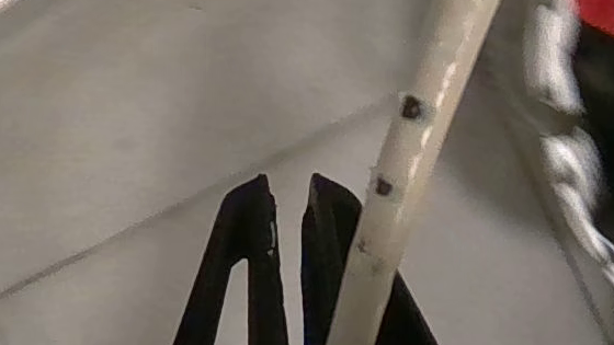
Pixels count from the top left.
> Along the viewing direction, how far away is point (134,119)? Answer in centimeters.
73.3 cm.
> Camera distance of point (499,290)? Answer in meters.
0.688 m.
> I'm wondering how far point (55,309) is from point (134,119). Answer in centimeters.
24.3 cm.
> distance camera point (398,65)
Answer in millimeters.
684 mm.
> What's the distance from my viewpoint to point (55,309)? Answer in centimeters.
78.3 cm.
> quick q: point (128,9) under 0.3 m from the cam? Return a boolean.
False
